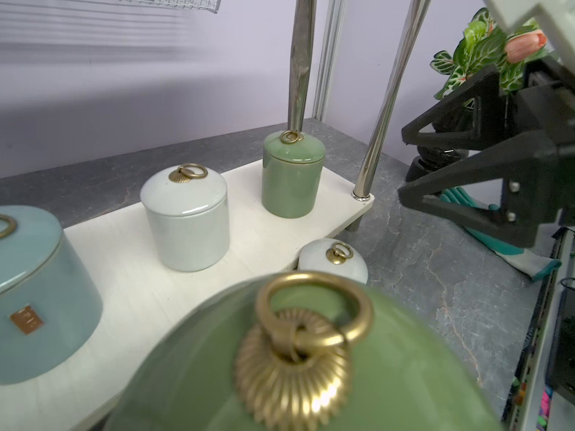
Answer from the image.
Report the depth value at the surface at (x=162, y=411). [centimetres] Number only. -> 6.5
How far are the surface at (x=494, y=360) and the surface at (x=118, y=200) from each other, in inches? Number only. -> 22.9
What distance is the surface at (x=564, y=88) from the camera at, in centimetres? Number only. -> 12.8
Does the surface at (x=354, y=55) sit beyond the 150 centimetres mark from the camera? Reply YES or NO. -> NO
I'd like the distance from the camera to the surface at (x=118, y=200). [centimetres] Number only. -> 42.1
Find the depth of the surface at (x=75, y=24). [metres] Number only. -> 0.423
